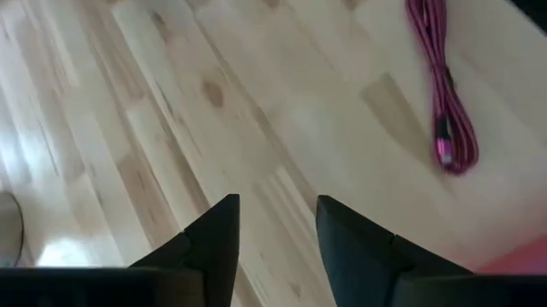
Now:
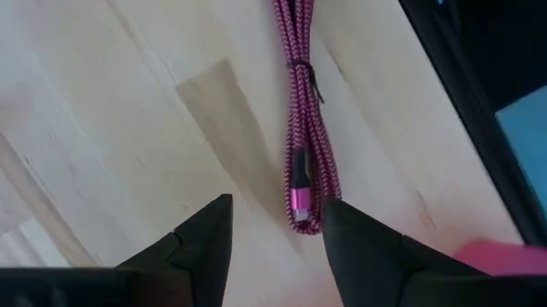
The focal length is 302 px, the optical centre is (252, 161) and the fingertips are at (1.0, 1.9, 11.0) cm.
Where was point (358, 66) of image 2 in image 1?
[488, 61]
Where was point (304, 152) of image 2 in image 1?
[445, 118]
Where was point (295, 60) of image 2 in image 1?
[434, 64]
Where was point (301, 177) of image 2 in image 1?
[444, 133]
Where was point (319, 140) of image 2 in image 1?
[456, 110]
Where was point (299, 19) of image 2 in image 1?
[434, 36]
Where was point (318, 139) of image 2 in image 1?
[456, 109]
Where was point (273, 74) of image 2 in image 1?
[421, 78]
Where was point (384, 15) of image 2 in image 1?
[506, 22]
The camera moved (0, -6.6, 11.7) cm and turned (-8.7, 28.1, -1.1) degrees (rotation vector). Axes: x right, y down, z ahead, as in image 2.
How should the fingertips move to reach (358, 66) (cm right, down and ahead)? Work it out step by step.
In image 1: (488, 61)
Lens distortion: small
Corrected for the turn = (488, 61) rotated by (8.7, -28.1, 1.1) degrees = (313, 37)
Parallax in x = 313 - 358 = -45 px
Pixels from centre = 313 - 252 = 61 px
Depth = (focal length · move right - pixels from centre · move ahead) / parallax = (302 · 0 - 61 · 11.7) / (-45) = (0 - 713.7) / (-45) = -713.7 / (-45) = 15.9 cm
Right of the camera = (x - centre x) · depth / focal length = (358 - 252) · 15.9 / 302 = 5.6 cm
Down from the camera = (y - centre y) · depth / focal length = (66 - 161) · 15.9 / 302 = -5.0 cm
Offset = (right, down, depth) - fingertips = (5.6, -5.0, 15.9) - (1.0, 1.9, 11.0) = (4.6, -6.9, 4.9) cm
Would the fingertips close on that exact spot? no
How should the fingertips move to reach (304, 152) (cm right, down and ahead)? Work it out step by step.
In image 1: (445, 118)
Lens distortion: small
Corrected for the turn = (445, 118) rotated by (8.7, -28.1, 1.1) degrees = (279, 82)
Parallax in y = 82 - 152 = -70 px
Pixels from centre = 82 - 161 = -79 px
Depth = (focal length · move down - pixels from centre · move ahead) / parallax = (302 · (-6.6) - (-79) · 11.7) / (-70) = (-1993.2 - (-924.3)) / (-70) = -1068.9 / (-70) = 15.3 cm
Right of the camera = (x - centre x) · depth / focal length = (304 - 252) · 15.3 / 302 = 2.6 cm
Down from the camera = (y - centre y) · depth / focal length = (152 - 161) · 15.3 / 302 = -0.5 cm
Offset = (right, down, depth) - fingertips = (2.6, -0.5, 15.3) - (1.0, 1.9, 11.0) = (1.6, -2.4, 4.3) cm
Would the fingertips close on that exact spot? no
